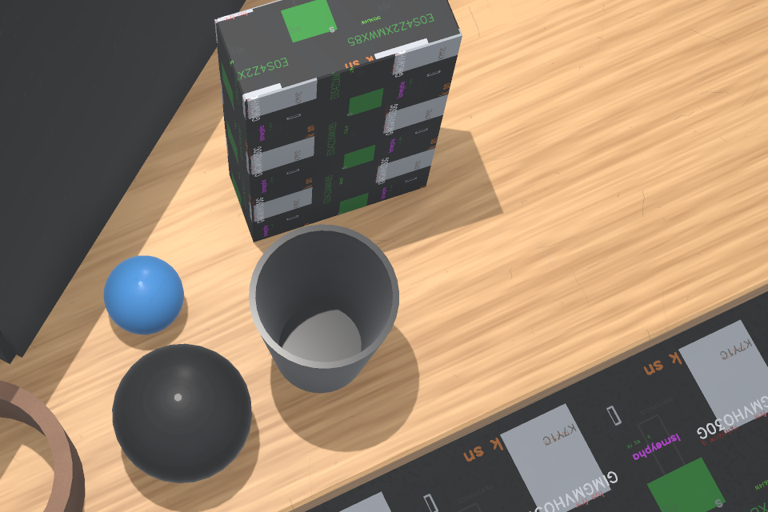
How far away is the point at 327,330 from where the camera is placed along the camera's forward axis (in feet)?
2.594

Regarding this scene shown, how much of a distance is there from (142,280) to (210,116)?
0.380ft

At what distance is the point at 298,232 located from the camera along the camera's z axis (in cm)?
71.3

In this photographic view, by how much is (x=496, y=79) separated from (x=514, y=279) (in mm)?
115

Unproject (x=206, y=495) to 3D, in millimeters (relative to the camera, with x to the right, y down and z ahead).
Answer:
(-88, 119, 765)

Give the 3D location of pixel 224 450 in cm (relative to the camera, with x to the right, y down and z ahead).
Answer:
(-7.5, 9.1, 72.3)

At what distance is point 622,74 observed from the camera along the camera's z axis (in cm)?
85.1

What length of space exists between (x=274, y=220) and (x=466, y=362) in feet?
0.401

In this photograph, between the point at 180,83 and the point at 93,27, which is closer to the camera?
the point at 93,27

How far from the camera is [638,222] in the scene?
824mm

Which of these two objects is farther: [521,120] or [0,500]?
[521,120]

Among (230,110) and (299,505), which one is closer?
(230,110)

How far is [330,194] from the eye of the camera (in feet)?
2.555

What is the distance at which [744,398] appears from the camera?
1.478 metres

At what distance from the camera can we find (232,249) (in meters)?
0.805

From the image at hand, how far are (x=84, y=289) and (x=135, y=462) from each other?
0.110 metres

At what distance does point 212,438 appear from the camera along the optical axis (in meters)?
0.716

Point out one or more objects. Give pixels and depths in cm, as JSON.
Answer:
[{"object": "cup", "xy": [323, 304], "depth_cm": 79.3}, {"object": "box", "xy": [332, 104], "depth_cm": 67.1}]
